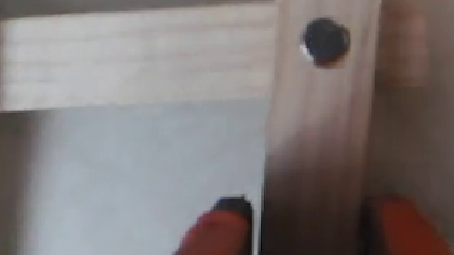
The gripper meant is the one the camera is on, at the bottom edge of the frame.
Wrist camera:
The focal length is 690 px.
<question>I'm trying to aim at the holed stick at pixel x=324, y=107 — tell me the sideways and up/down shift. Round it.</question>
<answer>right: 0 centimeters, up: 3 centimeters</answer>
